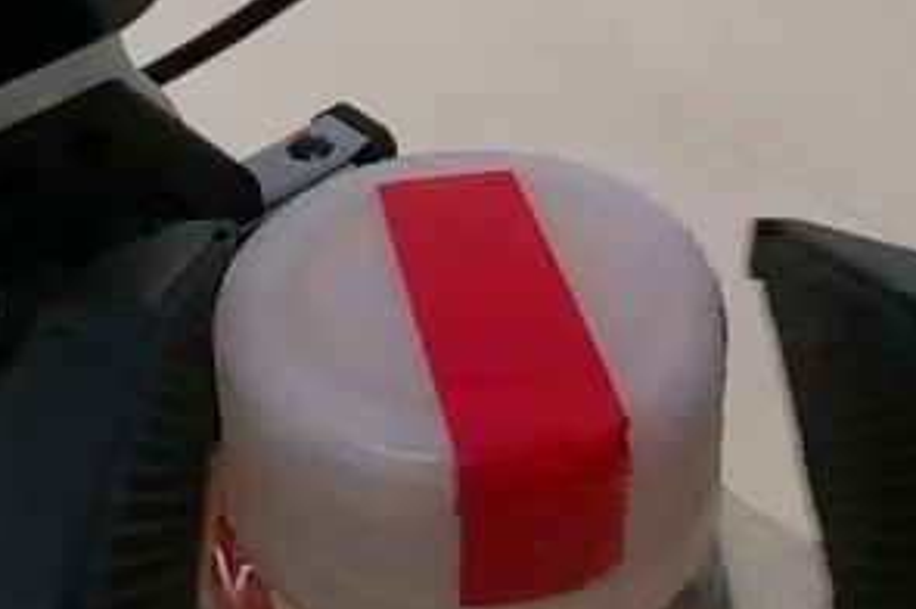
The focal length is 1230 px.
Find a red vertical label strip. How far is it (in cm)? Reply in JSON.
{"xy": [532, 408], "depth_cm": 8.5}
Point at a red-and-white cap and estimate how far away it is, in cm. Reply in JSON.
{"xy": [470, 343], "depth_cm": 9.0}
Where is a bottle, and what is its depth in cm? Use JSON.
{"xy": [470, 579], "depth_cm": 8.6}
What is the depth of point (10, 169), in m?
0.159
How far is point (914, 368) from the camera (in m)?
0.075
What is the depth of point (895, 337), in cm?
7.7
